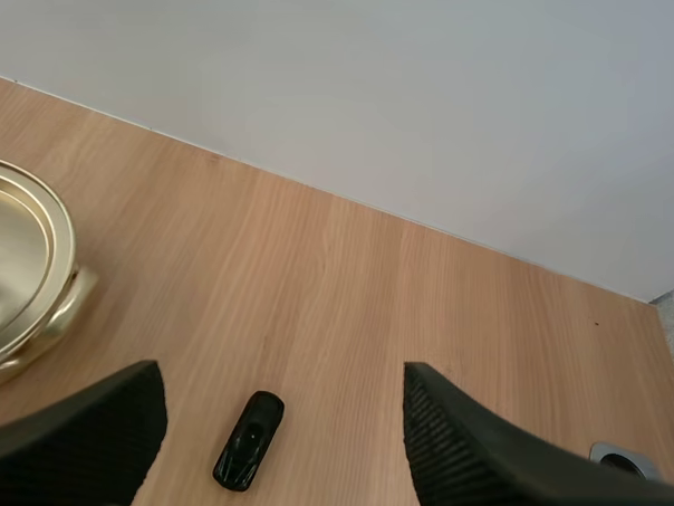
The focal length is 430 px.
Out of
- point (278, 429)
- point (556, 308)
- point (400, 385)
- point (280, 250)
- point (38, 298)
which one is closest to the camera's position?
point (38, 298)

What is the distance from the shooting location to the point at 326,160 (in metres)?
0.440

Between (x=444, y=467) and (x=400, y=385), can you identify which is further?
(x=400, y=385)

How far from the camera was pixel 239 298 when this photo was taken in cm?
37.2

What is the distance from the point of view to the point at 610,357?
1.484 ft

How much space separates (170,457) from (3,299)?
145 mm

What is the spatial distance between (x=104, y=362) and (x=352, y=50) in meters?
0.305

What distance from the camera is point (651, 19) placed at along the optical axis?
0.292m

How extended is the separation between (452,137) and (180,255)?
26.4cm

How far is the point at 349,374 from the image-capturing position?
14.20 inches

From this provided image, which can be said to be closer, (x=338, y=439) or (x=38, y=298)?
(x=38, y=298)

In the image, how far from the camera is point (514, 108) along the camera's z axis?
14.16 inches

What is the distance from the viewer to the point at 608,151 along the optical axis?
0.374 meters

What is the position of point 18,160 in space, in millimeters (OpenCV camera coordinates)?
(-287, -84, 385)

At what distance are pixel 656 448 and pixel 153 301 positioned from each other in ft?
1.573

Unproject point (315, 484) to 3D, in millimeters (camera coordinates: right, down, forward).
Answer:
(-16, 167, 307)

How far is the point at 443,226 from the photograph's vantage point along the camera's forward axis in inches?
18.92

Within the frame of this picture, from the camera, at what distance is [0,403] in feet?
0.916

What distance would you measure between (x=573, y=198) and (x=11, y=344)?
46.1cm

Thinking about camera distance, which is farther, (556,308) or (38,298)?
(556,308)

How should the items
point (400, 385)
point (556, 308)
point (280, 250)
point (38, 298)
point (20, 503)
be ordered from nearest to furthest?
point (20, 503)
point (38, 298)
point (400, 385)
point (280, 250)
point (556, 308)

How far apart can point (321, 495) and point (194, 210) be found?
26.9cm

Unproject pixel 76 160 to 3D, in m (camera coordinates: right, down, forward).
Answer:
(-0.245, -0.087, 0.403)
